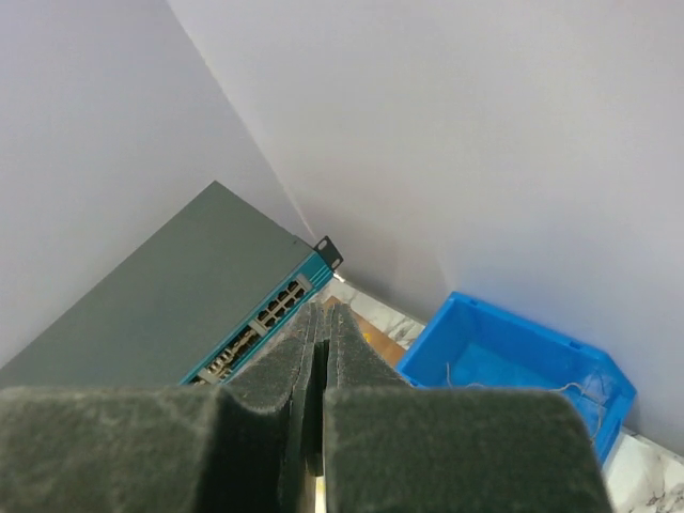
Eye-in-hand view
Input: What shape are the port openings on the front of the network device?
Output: They are small and roughly square.
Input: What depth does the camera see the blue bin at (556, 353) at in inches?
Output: 20.3 inches
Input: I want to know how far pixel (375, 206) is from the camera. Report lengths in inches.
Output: 23.4 inches
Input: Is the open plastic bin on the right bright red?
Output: No, it's blue.
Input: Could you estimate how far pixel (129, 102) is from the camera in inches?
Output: 22.5 inches
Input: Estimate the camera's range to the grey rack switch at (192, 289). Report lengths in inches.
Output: 19.0 inches
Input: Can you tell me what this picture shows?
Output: Past the dark jaws of a gripper, a grey network switch with a row of ports and an open blue plastic bin sit on a marble-patterned surface by pale walls.
